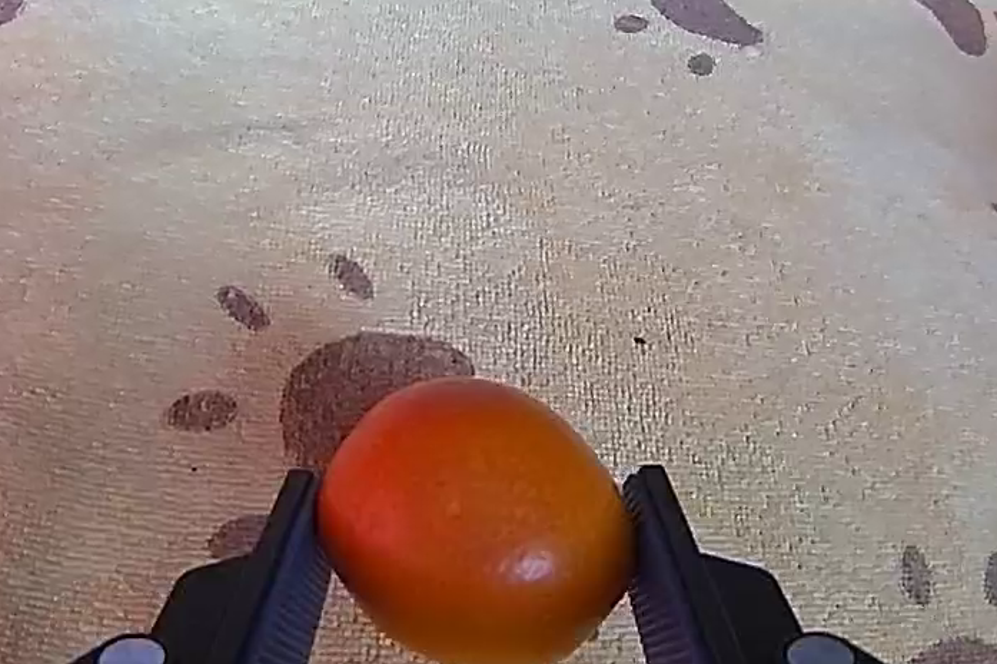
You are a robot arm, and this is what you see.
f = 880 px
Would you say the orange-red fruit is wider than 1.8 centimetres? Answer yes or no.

yes

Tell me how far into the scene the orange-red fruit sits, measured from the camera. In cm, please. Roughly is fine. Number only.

10

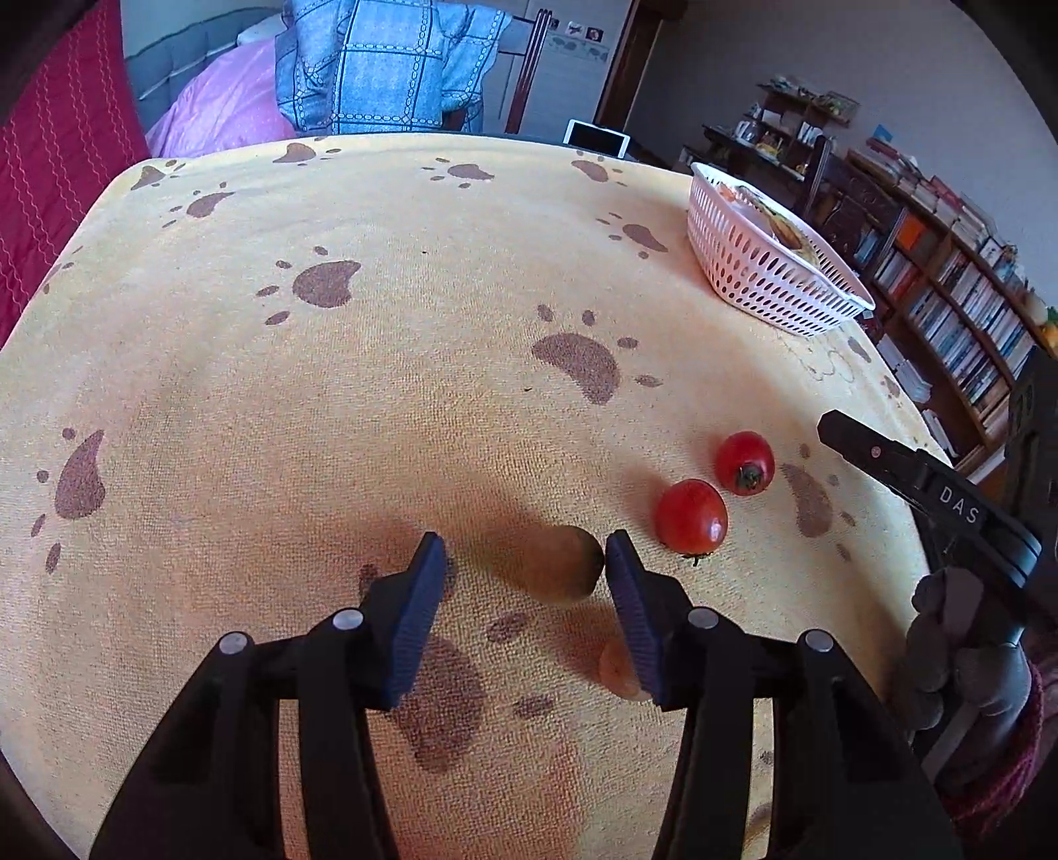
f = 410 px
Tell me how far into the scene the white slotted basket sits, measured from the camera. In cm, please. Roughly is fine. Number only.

23

